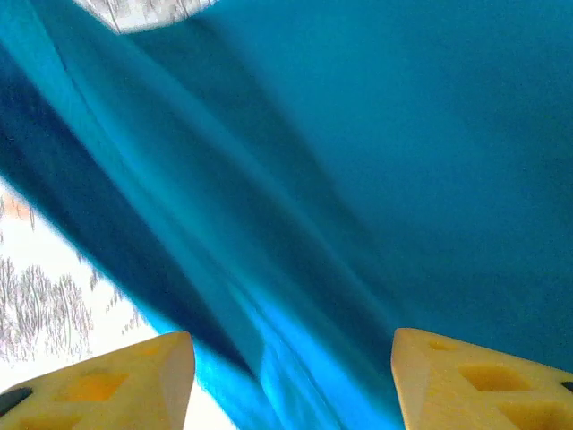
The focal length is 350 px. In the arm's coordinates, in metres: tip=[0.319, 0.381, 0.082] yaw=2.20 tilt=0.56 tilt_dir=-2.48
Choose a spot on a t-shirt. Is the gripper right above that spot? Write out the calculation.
T-shirt: pixel (358, 179)
Going straight down, the gripper lands at: (295, 316)
Offset right in the image ≈ 0.030 m
Offset up in the image ≈ 0.058 m
Image right, in the arm's axes = (cos(yaw), sin(yaw)) = (cos(2.20), sin(2.20)) = (-0.589, 0.808)
Image up, in the arm's axes = (-sin(yaw), cos(yaw)) = (-0.808, -0.589)
Move = offset right * image right + offset up * image up = 0.030 * (-0.589, 0.808) + 0.058 * (-0.808, -0.589) = (-0.065, -0.010) m
Goal = tip + move = (0.319, 0.381) + (-0.065, -0.010) = (0.254, 0.371) m
Distance to move = sqrt((-0.065)^2 + (-0.010)^2) = 0.066 m
Lined up (within 0.02 m)? 0.066 >= 0.02, so no
